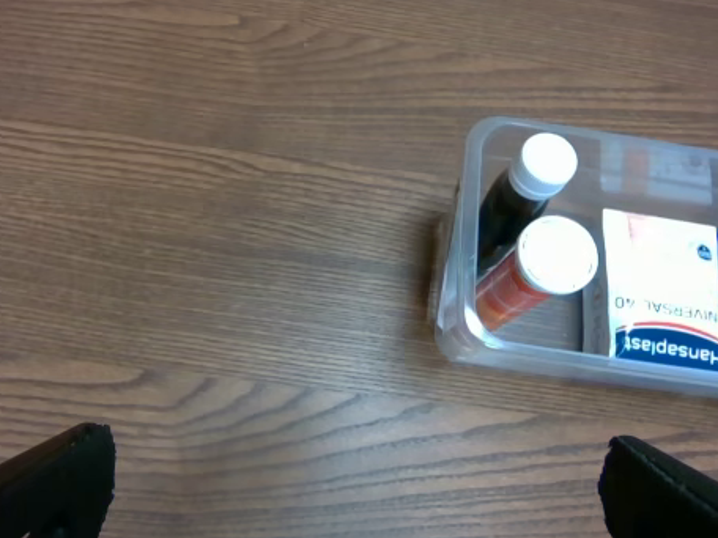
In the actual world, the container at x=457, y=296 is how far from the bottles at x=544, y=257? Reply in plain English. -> That's roughly 5.5 cm.
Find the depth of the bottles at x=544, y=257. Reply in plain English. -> Estimated at 21.3 cm.
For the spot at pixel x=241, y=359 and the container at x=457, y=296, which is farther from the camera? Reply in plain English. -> That's the spot at pixel x=241, y=359.
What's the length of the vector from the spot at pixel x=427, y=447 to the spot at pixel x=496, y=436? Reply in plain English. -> That's roughly 4.6 cm.
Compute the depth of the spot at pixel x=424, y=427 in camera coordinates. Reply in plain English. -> About 32.2 cm.
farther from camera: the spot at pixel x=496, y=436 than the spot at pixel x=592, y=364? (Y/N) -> Y
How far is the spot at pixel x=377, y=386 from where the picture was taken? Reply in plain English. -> Approximately 32.6 cm.
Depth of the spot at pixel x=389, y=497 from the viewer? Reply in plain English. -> The camera is 30.6 cm from the spot at pixel x=389, y=497.
